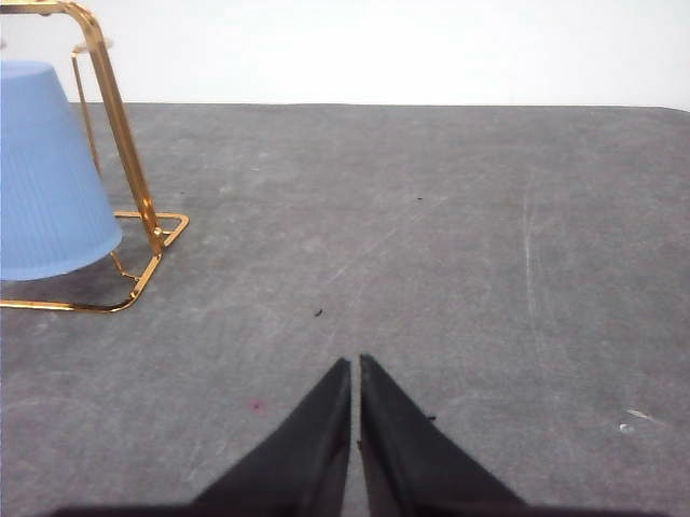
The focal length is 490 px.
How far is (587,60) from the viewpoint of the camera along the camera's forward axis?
2.079 feet

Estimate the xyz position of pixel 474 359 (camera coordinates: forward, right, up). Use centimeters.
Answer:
(28.0, 6.9, -5.9)

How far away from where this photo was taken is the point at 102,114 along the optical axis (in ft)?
2.150

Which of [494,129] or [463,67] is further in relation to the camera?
[463,67]

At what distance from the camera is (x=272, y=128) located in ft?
1.995

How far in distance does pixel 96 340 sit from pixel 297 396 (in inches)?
5.20

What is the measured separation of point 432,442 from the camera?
0.272 feet

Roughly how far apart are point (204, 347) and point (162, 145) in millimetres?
352

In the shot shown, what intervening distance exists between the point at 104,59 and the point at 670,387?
370 mm

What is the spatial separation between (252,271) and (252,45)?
1.390 feet

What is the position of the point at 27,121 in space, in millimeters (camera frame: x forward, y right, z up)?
(254, -170, 71)

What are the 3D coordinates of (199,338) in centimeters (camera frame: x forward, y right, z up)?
(29.6, -9.4, -4.9)

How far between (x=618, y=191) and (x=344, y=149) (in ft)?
0.914

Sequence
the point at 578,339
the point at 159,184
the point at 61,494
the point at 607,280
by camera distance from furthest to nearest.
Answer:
the point at 159,184
the point at 607,280
the point at 578,339
the point at 61,494

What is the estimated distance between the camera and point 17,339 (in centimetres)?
29.7

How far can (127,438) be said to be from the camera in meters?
0.239

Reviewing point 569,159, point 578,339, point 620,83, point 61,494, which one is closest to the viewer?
point 61,494

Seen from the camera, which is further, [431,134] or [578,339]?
[431,134]

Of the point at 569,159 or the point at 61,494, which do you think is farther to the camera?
the point at 569,159

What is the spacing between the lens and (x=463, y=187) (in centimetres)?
46.4

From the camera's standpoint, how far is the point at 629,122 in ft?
2.007

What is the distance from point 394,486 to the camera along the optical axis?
0.242 ft

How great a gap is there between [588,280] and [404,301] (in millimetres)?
130
